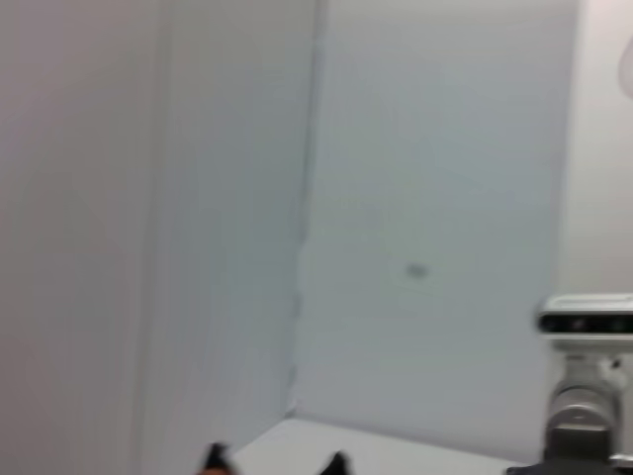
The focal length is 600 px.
### How far away from the viewer does pixel [590, 34] sit, in m?
0.836 m.

### Distance of pixel [469, 255] from the lens, in m?
0.907 m.

### Q: distance between pixel [590, 229] and pixel [233, 137], in m?
0.511 m.

### Where along the depth axis is pixel [299, 345], counting from the camera, in m?
0.998 m.

### How much distance separates the camera from pixel [233, 137], in m?
0.789 m.

### Could you estimate how far pixel [590, 229] is from the camera, in m?
0.852 m.

### Could you check if pixel [183, 163] is closer to the camera than 2 m? (Y/N)
Y.

### Find the depth of pixel [182, 243]. I need it in m.
0.704 m.

